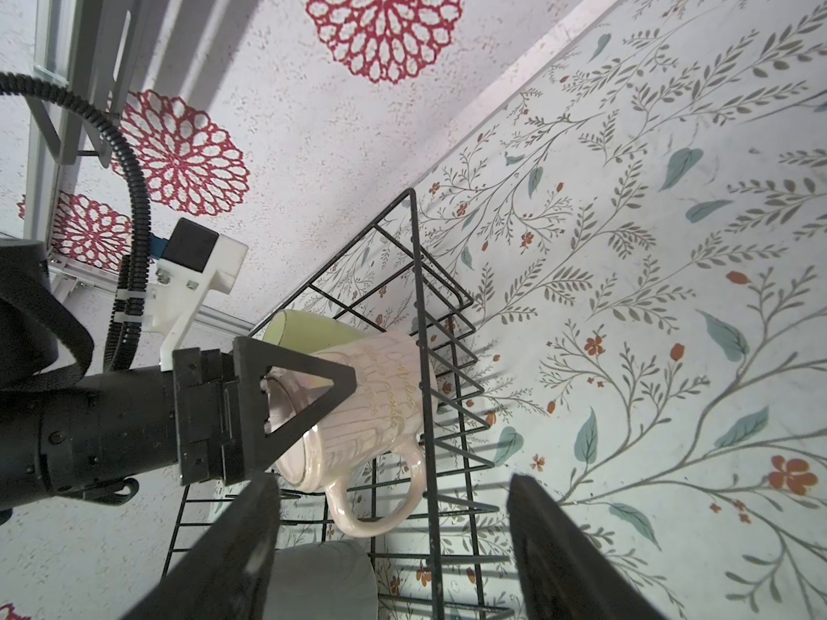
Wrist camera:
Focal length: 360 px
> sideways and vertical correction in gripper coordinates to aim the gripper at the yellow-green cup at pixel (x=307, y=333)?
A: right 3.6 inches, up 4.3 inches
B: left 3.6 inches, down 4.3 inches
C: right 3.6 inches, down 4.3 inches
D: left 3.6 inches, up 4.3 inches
B
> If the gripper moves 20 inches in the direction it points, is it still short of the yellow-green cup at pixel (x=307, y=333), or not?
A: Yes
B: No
B
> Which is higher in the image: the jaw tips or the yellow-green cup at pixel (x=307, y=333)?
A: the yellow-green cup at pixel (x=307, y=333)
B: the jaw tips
A
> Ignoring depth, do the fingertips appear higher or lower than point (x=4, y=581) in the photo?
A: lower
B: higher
B
